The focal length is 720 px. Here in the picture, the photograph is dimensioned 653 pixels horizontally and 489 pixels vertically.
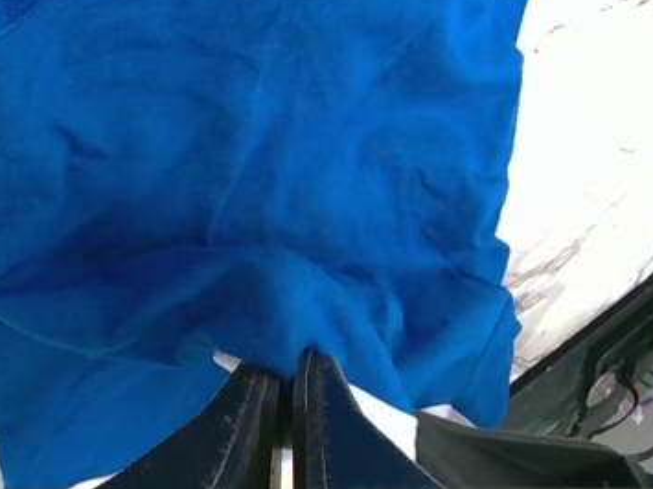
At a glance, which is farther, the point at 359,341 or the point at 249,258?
the point at 359,341

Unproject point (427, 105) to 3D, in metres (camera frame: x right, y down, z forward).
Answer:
(0.027, -0.037, 0.194)

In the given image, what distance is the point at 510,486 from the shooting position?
18.8 cm

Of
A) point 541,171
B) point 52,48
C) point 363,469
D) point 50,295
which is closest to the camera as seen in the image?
point 363,469

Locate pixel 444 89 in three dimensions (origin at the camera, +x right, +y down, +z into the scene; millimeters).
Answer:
(31, -41, 193)

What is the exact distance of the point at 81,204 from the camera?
0.475ft

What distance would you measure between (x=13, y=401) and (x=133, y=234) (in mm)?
56

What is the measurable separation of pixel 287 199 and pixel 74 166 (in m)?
0.054

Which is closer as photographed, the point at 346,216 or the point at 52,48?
the point at 52,48

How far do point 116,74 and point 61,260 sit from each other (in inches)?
1.61

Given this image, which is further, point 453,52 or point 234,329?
point 453,52

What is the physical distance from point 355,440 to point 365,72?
0.346 feet

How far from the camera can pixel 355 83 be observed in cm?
17.5

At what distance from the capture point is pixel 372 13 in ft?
0.540

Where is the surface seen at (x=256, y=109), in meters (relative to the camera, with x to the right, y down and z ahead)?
(-0.015, -0.030, 0.160)

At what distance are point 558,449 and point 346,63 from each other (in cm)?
12.2

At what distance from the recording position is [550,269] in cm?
33.8

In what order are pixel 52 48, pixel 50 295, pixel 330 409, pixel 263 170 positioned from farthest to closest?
pixel 263 170 → pixel 50 295 → pixel 52 48 → pixel 330 409

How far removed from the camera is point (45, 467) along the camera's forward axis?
0.187m

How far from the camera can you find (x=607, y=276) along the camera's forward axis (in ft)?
1.265

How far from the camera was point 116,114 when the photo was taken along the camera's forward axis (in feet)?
0.461

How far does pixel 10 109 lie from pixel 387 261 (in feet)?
0.380

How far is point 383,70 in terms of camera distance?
0.585ft
